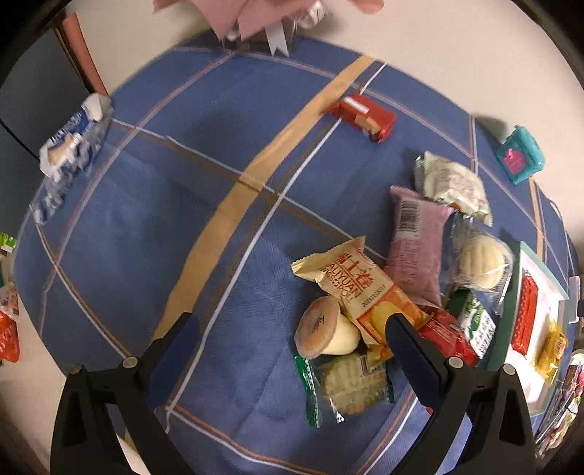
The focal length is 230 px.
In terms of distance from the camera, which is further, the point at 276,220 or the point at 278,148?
the point at 278,148

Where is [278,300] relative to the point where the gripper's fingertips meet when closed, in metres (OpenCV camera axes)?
(-0.010, 0.005, 0.044)

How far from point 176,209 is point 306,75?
0.859ft

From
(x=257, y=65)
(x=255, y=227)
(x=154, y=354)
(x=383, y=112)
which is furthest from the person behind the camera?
(x=257, y=65)

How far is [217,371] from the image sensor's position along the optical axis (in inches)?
6.13

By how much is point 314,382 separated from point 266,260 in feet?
0.339

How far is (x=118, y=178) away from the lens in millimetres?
198

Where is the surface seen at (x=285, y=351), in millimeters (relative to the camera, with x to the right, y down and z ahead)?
(-5, 79, 164)

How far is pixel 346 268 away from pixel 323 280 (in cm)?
1.8

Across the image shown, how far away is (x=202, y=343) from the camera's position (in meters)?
0.161

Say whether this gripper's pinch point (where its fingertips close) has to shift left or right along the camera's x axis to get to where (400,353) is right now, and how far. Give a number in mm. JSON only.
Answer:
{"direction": "right", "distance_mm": 51}

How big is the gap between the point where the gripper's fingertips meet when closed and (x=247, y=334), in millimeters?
58

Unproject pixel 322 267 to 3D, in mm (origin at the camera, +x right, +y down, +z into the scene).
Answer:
(21, 11, 151)

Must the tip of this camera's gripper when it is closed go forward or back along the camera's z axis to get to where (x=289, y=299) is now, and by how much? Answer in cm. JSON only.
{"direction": "forward", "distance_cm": 4.4}

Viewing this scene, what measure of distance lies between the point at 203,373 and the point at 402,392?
0.574 feet

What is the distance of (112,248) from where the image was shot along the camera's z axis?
0.176 m

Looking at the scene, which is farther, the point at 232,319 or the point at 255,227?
the point at 255,227

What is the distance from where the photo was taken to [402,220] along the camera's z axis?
174 millimetres

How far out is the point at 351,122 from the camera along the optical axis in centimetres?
22.1

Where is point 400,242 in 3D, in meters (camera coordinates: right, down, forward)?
(0.089, -0.007, 0.167)

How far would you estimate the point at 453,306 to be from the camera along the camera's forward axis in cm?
17.3

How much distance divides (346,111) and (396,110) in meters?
0.100

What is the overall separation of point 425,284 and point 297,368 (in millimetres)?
119

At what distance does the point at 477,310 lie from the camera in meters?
0.154

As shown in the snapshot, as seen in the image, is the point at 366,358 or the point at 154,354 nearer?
the point at 154,354

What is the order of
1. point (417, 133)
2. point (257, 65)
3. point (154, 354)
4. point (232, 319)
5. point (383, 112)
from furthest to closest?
point (257, 65)
point (417, 133)
point (383, 112)
point (232, 319)
point (154, 354)

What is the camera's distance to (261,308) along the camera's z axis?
17.2 cm
